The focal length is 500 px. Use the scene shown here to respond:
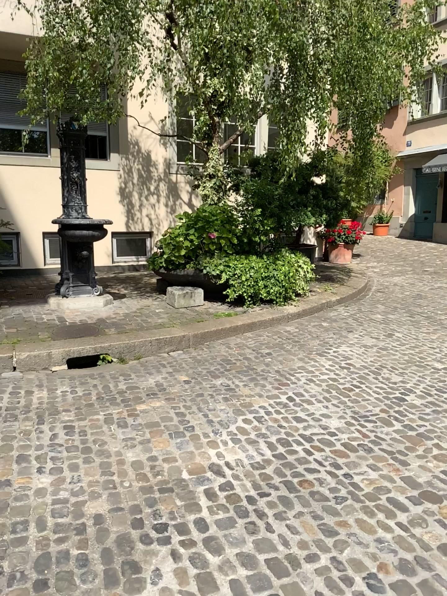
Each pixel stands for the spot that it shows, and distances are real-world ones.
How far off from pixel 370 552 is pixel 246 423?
1.22 metres

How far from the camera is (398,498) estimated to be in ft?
7.75

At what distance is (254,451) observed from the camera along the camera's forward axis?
9.09ft

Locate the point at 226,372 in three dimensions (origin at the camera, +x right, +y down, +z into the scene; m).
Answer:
(0.01, 0.63, 4.09)

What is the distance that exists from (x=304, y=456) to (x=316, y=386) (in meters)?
1.10

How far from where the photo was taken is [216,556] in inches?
77.1

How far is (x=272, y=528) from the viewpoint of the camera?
213 centimetres

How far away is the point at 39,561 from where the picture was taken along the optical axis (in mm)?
1895

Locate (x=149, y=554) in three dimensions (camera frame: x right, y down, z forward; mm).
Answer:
(-297, 1014, 1957)

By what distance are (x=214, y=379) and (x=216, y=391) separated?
0.26 meters

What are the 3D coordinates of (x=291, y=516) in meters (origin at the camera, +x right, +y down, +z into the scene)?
(0.30, 0.98, 2.21)

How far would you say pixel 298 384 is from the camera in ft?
12.6

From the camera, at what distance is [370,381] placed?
12.8 ft

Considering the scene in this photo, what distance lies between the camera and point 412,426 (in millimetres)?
3133

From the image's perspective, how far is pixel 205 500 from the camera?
2314mm
